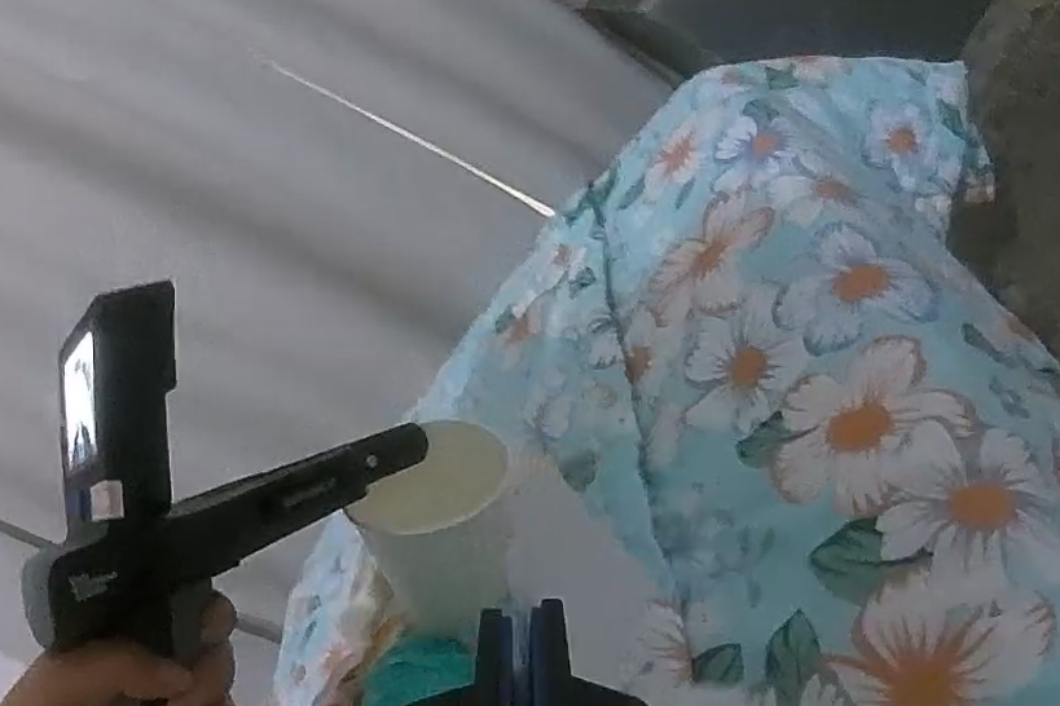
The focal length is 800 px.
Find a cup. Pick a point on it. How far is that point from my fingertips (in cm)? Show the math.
Where the fingertips would meet: at (518, 659), depth ≈ 12.9 cm
Cup: at (439, 532), depth ≈ 31.5 cm
Forward = object depth - fingertip depth = 31.5 - 12.9 = 18.6 cm
Right of the fingertips ≈ -3.0 cm
Down from the fingertips ≈ 0.0 cm
Straight-line distance = sqrt(forward^2 + right^2 + down^2) = sqrt(18.6^2 + (-3.0)^2 + 0.0^2) = 18.8 cm
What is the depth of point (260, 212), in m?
1.165
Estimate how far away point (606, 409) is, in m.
0.361
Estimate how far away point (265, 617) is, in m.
1.598
